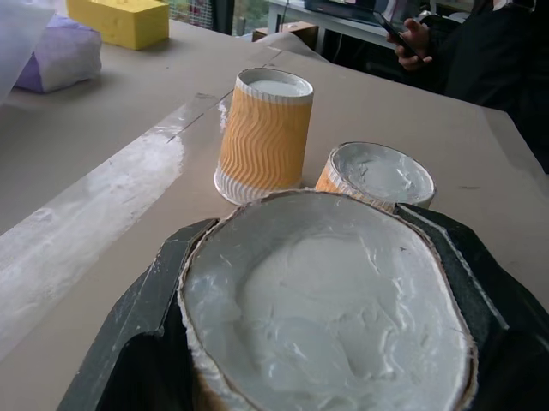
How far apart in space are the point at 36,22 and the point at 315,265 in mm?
351

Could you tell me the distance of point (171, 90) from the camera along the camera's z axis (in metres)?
0.382

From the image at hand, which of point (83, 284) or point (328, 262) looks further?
point (83, 284)

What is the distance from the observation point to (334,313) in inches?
2.74

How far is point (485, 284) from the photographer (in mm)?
61

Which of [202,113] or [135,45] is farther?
[135,45]

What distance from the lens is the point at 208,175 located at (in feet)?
0.899

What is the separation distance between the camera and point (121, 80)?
0.377 metres

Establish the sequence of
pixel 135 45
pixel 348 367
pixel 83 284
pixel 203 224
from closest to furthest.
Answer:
pixel 348 367 → pixel 203 224 → pixel 83 284 → pixel 135 45

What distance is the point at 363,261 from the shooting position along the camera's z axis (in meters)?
0.078

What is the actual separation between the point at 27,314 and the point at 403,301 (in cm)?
17.3

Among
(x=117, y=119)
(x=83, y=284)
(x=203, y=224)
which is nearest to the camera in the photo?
(x=203, y=224)

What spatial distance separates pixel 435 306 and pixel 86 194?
0.234 metres

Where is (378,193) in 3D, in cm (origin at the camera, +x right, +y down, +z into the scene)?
(4.6, -0.6, 14.9)

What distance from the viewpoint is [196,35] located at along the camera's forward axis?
558 mm

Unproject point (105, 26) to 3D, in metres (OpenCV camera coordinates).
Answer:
(-0.220, -0.237, 0.436)

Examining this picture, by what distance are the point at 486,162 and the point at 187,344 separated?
43.2 centimetres

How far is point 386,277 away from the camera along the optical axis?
0.074 meters

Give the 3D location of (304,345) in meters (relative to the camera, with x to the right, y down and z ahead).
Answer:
(0.006, 0.027, 0.065)

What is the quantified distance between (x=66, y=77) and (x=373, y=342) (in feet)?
1.258

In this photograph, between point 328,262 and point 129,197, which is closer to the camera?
point 328,262

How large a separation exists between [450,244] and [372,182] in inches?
3.47

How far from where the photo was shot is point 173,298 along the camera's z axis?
2.48 inches
